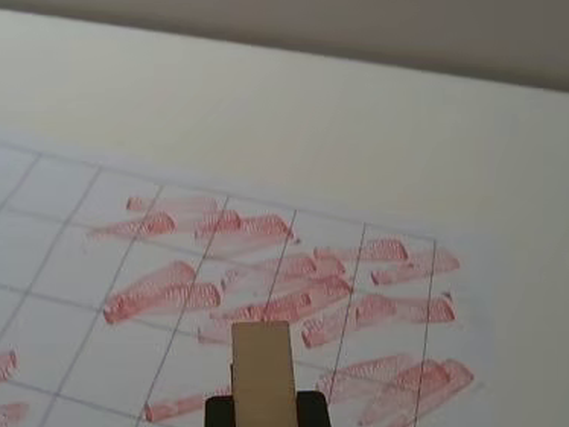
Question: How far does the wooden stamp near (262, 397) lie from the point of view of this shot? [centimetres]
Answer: 15.7 centimetres or so.

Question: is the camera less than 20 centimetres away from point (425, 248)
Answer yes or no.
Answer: no

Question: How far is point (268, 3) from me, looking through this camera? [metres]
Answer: It's roughly 0.356 metres from the lens.

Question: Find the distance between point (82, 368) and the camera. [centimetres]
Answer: It's 22.1 centimetres away.

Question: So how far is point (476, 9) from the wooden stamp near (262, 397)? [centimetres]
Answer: It's about 26.8 centimetres.

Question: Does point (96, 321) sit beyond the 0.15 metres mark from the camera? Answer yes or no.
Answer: yes

